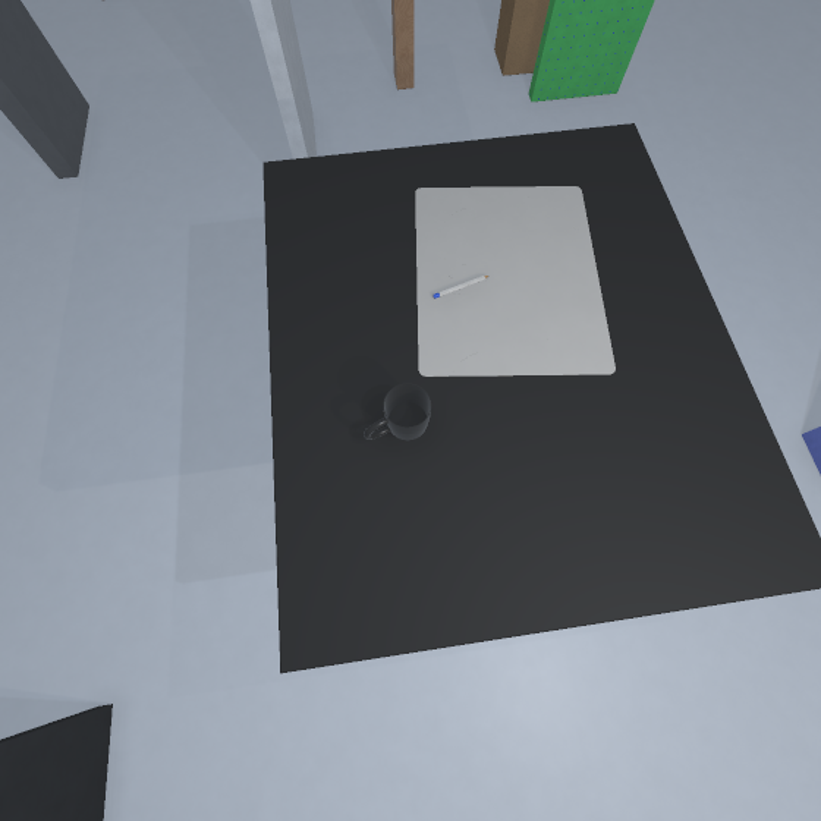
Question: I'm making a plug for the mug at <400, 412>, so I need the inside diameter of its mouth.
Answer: 3 in

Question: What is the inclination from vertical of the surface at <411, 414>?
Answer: 90°

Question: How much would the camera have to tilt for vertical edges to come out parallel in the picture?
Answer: 68°

